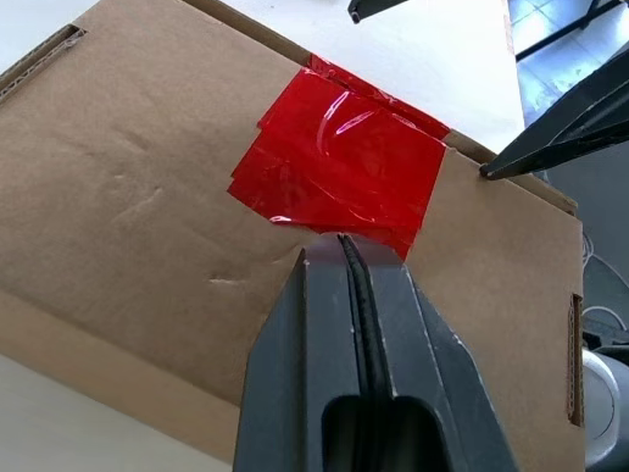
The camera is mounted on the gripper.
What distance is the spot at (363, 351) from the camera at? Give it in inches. 2.5 inches
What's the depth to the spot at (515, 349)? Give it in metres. 0.114 metres
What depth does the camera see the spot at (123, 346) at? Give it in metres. 0.085 metres
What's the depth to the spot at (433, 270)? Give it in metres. 0.116 metres
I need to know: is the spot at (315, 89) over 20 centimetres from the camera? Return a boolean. False
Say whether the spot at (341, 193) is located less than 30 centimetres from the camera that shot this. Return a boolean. True
